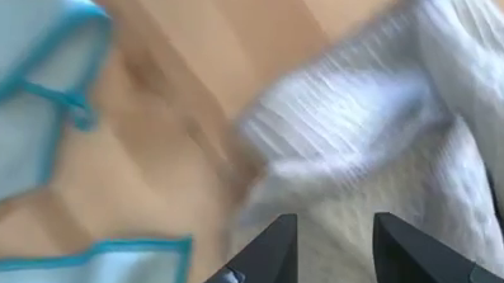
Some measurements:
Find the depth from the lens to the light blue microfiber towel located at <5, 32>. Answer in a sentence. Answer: From the lens, the light blue microfiber towel located at <5, 32> is about 21.3 centimetres away.
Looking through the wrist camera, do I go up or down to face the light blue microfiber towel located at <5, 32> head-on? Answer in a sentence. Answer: In this camera frame, the fingers aim at the light blue microfiber towel located at <5, 32> once they move up.
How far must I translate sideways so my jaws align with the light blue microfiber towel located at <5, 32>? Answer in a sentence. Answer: The side-to-side move that centers the gripper on the light blue microfiber towel located at <5, 32> is 16.8 centimetres left.
